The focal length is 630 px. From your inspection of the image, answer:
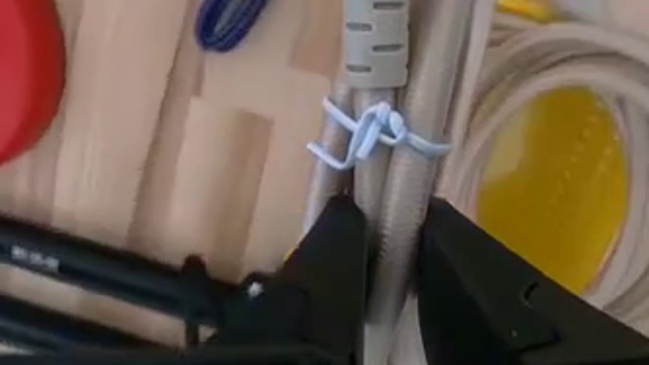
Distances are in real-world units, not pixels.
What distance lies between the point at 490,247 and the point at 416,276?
0.019 m

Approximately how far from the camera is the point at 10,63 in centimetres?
31.1

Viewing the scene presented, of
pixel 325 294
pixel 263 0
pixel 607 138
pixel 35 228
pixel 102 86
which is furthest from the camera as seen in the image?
pixel 35 228

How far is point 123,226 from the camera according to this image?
0.363 m

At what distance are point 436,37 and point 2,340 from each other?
0.370 metres

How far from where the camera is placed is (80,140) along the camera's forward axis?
1.142ft

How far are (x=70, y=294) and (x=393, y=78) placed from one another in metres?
0.335

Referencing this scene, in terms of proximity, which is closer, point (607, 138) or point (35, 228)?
point (607, 138)

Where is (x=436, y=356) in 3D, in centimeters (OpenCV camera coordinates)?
(1.5, 2.4, 8.9)

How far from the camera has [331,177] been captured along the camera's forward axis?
0.328 ft

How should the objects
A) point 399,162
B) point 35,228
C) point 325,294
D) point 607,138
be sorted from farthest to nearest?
point 35,228 > point 607,138 > point 399,162 > point 325,294

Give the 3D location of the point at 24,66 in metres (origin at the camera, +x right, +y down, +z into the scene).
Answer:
(-0.150, -0.058, 0.312)

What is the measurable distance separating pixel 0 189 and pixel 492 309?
1.184 feet

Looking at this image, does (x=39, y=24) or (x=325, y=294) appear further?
(x=39, y=24)

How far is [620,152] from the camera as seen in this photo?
0.832ft

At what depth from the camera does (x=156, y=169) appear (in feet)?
1.139

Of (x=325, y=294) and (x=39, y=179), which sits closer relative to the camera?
(x=325, y=294)

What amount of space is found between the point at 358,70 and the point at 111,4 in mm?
264

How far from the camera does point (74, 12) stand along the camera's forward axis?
32.2 centimetres

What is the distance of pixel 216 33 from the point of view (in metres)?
0.297

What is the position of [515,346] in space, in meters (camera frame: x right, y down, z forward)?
(0.018, 0.016, 0.061)

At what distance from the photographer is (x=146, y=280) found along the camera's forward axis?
355 mm

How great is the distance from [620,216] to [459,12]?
0.671ft
